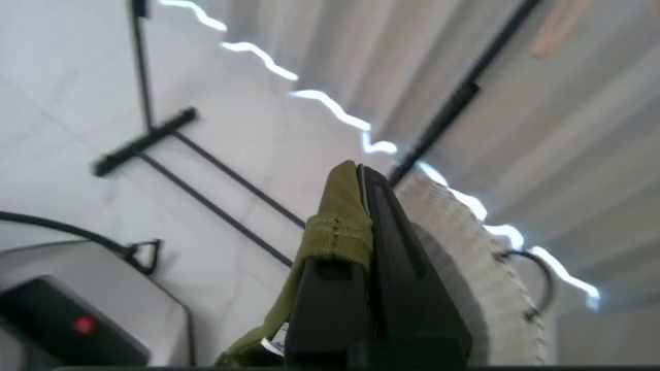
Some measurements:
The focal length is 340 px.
1. Which object lies further away from the lens, the spot at [216, 72] or the spot at [64, 271]?
[1] the spot at [64, 271] [2] the spot at [216, 72]
2
2. From where this photo was taken, how far away is the spot at [355, 82]?
[1] 224.9 centimetres [2] 350.8 centimetres [3] 144.1 centimetres
3
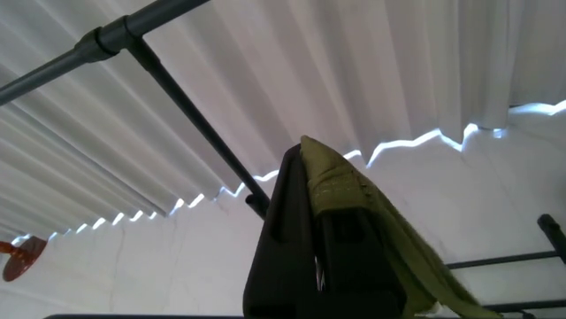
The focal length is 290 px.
3. Which object lies further away from the lens, the spot at [149, 159] or the spot at [411, 47]?
[1] the spot at [149, 159] [2] the spot at [411, 47]
1
4. From where this photo was taken, how far away is the spot at [509, 110]?
[1] 363.1 centimetres [2] 216.4 centimetres [3] 128.9 centimetres
3
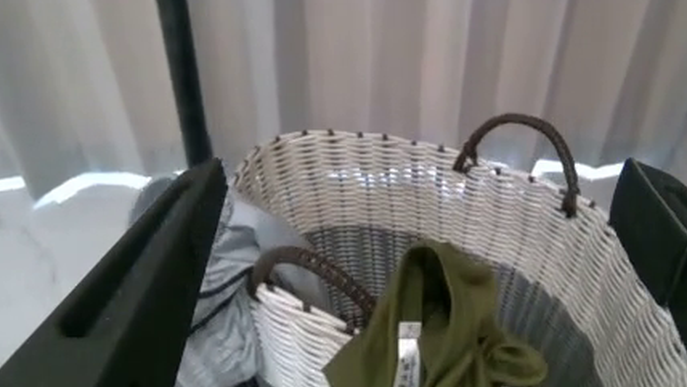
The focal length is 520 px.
5. Which object lies further away from the lens, the spot at [278, 211] or the spot at [262, 0]?
[1] the spot at [278, 211] [2] the spot at [262, 0]
2
6. From where this photo was taken, how far away is the spot at [538, 69]?
[1] 269.0 centimetres [2] 125.1 centimetres [3] 85.3 centimetres [4] 183.4 centimetres
2
